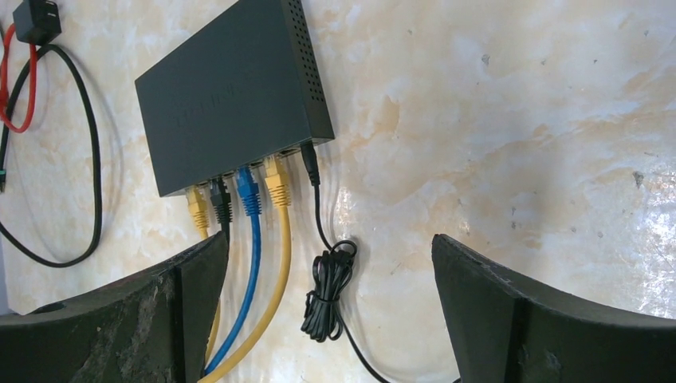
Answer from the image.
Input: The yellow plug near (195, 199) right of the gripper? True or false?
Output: false
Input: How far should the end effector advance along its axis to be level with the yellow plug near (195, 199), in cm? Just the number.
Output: 9.0
